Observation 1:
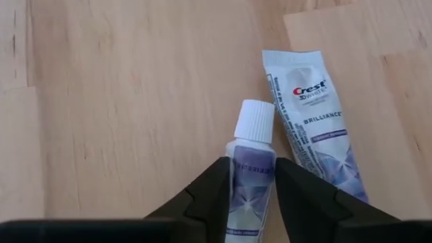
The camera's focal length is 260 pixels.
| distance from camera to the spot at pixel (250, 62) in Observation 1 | 13.8 centimeters. |
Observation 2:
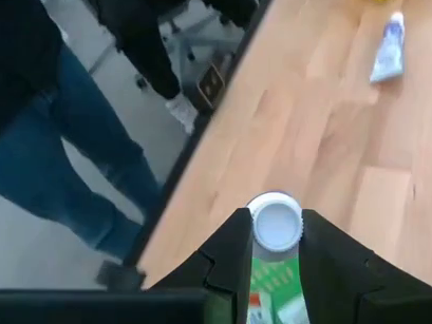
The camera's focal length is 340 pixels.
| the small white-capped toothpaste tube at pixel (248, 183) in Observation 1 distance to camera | 10.4 centimeters. |
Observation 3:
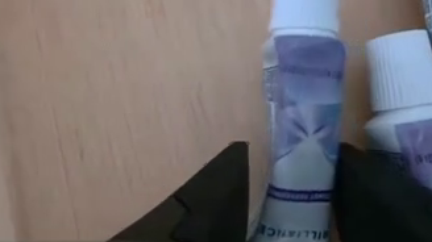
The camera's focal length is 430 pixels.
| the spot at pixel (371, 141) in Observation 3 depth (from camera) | 9.8 centimeters. |
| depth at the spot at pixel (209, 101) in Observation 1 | 13.5 centimeters. |
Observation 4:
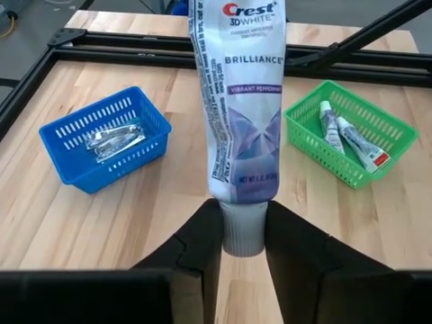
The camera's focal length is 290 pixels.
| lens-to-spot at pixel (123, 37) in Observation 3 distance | 12.6 centimeters. |
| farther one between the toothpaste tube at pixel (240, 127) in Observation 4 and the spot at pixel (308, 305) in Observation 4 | The toothpaste tube at pixel (240, 127) in Observation 4. |
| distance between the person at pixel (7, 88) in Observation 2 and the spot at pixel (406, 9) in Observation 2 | 74.0 centimeters. |
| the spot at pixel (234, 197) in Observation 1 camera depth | 10.5 centimeters. |
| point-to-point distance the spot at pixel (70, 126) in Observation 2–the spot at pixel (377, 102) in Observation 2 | 80.1 centimeters. |
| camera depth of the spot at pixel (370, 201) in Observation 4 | 39.5 centimeters. |
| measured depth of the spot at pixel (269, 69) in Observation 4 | 8.6 centimeters. |
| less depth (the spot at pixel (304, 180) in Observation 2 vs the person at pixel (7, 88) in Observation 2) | The spot at pixel (304, 180) in Observation 2. |
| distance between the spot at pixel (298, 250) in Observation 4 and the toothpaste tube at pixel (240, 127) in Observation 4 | 3.8 centimeters. |
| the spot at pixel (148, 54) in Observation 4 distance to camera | 56.3 centimeters. |
